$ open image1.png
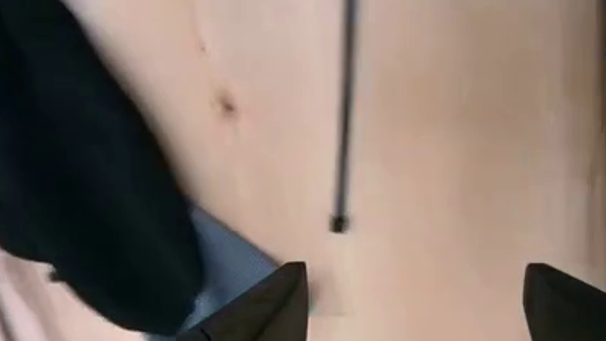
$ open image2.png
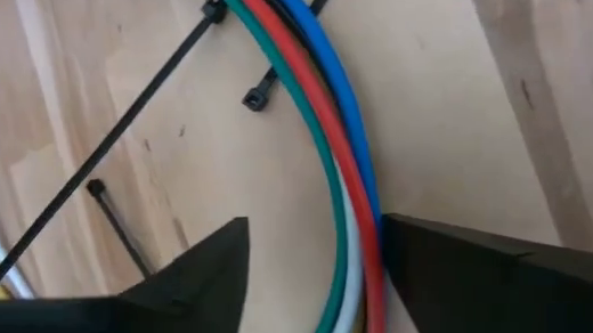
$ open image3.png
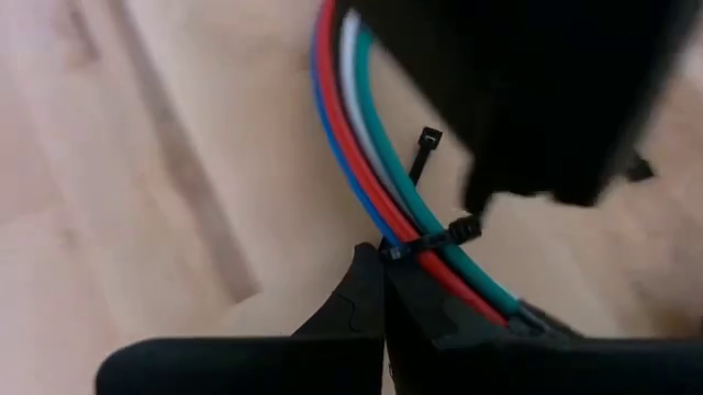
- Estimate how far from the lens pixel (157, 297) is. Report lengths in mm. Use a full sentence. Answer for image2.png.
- From the lens, pixel (157, 297) is about 59 mm away.
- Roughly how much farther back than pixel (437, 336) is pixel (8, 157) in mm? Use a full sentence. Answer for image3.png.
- The front-to-back separation from pixel (437, 336) back to pixel (8, 157) is 67 mm.
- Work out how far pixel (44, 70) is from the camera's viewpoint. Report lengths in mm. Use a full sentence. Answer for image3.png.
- Measured from the camera, pixel (44, 70) is 135 mm away.
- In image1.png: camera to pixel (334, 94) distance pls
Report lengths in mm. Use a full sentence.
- The estimated depth of pixel (334, 94) from the camera is 198 mm.
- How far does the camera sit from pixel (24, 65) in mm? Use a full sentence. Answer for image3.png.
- The scene depth at pixel (24, 65) is 135 mm.
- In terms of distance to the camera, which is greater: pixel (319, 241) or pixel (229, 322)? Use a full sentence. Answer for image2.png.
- Of pixel (319, 241) and pixel (229, 322), the one farther from the camera is pixel (319, 241).
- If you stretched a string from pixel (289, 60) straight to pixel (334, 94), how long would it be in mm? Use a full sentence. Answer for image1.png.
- The distance separating pixel (289, 60) and pixel (334, 94) is roughly 22 mm.
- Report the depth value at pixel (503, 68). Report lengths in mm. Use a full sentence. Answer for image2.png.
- The distance from the camera to pixel (503, 68) is 97 mm.
